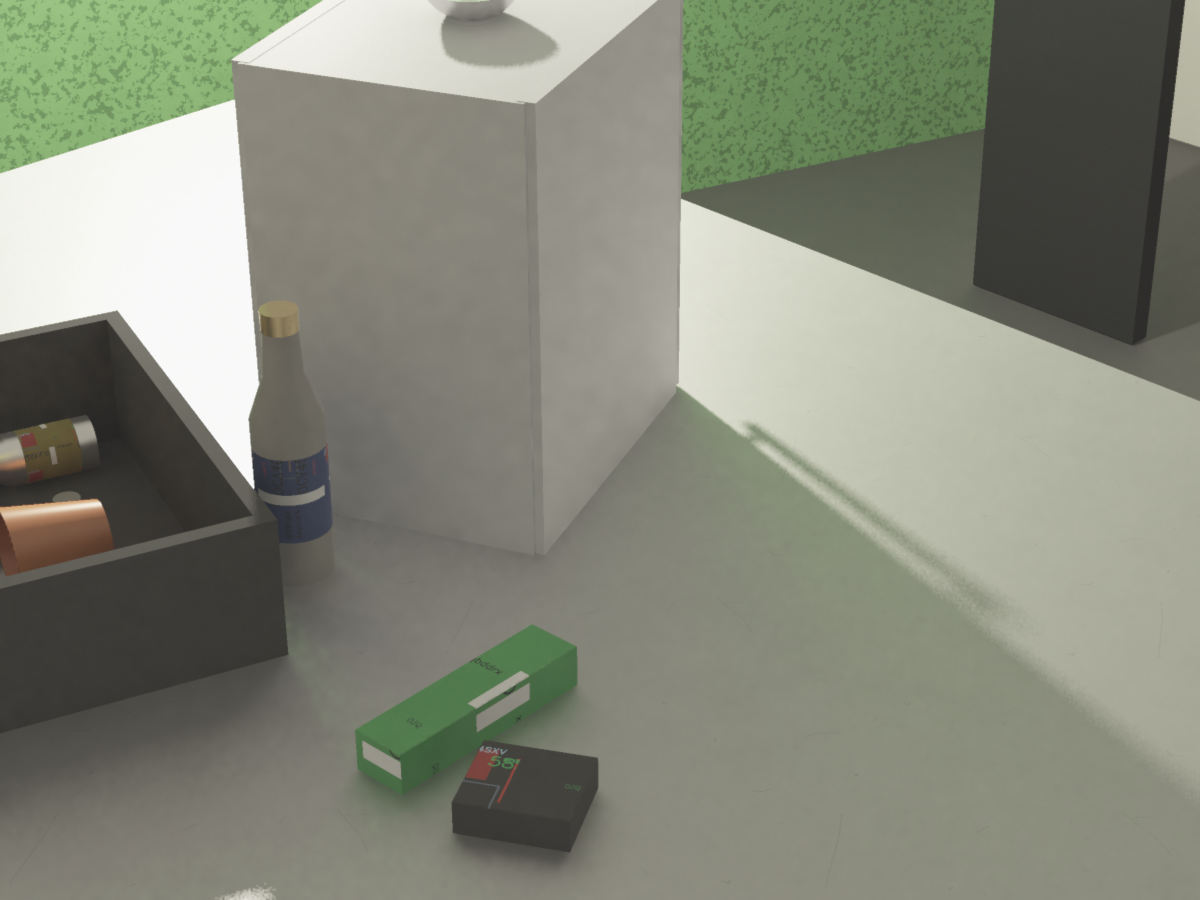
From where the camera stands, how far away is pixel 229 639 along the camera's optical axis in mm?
1808

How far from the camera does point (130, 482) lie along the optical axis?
2.06m

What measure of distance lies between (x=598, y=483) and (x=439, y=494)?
0.15 m

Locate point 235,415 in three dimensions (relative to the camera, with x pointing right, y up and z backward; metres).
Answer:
(-0.329, 0.031, -2.177)

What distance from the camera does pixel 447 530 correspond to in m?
1.99

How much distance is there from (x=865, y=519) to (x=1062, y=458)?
20.8 cm

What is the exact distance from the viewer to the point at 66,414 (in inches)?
82.65

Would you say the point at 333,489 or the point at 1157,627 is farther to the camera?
the point at 333,489

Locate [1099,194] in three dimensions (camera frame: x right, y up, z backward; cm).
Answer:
(84.2, 43.1, -406.6)

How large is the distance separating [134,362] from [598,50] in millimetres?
478

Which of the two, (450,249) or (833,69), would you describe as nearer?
(450,249)

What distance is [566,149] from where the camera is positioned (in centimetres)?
184.8

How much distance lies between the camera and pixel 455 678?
5.735 ft

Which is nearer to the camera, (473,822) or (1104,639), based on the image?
(473,822)

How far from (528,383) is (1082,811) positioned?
1.772 feet

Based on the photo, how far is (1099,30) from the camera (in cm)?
395.0

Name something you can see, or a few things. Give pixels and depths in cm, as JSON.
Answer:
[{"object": "box", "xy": [465, 708], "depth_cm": 171.5}, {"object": "cup", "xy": [52, 534], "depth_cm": 187.3}]

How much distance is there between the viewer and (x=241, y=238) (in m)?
2.52
